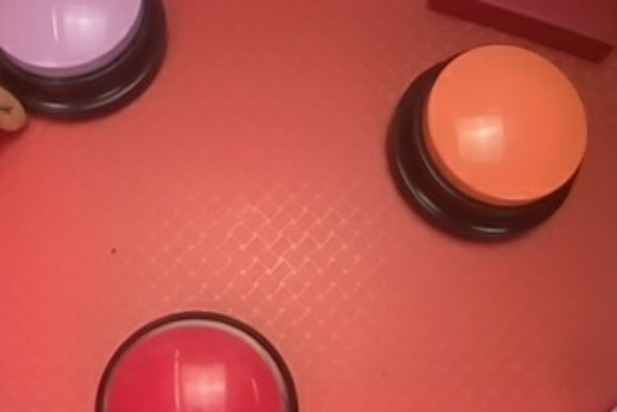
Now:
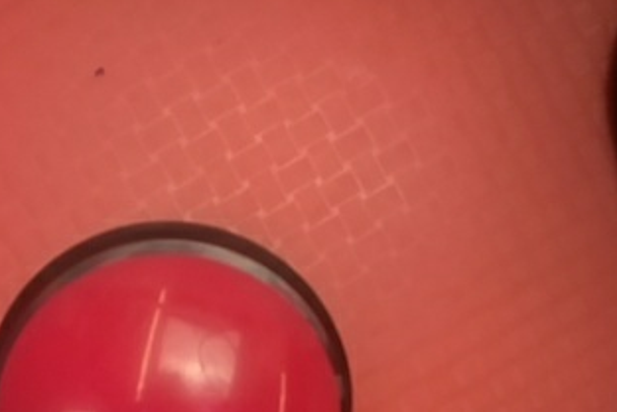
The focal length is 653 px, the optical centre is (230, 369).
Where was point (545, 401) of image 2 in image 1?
[412, 353]
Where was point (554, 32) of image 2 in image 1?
[350, 150]
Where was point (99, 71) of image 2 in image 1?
[113, 250]
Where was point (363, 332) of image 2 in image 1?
[293, 344]
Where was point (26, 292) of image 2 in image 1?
[107, 371]
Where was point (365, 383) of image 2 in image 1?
[303, 372]
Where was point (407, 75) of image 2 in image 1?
[274, 202]
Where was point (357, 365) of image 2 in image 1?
[295, 363]
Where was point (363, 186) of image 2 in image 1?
[268, 267]
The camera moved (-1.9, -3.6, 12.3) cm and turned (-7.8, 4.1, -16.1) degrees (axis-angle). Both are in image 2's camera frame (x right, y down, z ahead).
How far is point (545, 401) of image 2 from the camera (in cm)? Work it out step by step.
Match in image 1: (412, 353)
Lens distortion: small
Corrected for the turn = (412, 353) rotated by (7.8, -4.1, 16.1) degrees = (374, 310)
Parallax in x = 374 - 545 = -171 px
Pixels from centre = 374 - 230 = 144 px
Depth = (focal length * move right - pixels from centre * move ahead) / parallax = (653 * (-1.9) - 144 * 12.3) / (-171) = (-1240.7 - 1771.2) / (-171) = -3011.9 / (-171) = 17.6 cm
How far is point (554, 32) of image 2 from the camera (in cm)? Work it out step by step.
Match in image 1: (350, 150)
Lens distortion: too large to triangulate
Depth ~ 16.4 cm
